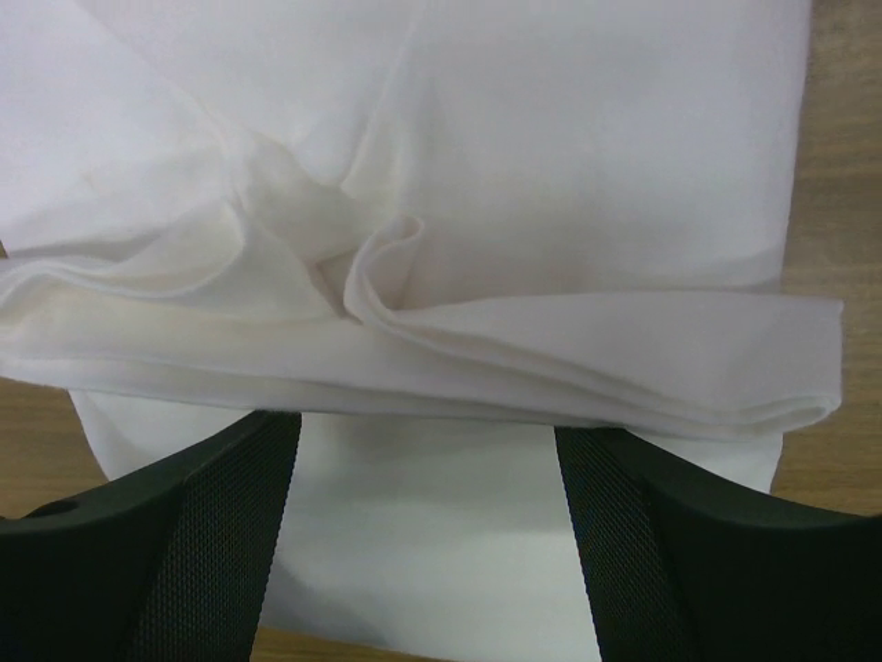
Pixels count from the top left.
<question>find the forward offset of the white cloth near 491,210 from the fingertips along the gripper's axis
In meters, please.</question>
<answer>0.033 m</answer>
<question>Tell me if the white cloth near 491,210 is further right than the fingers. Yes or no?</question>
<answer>yes</answer>
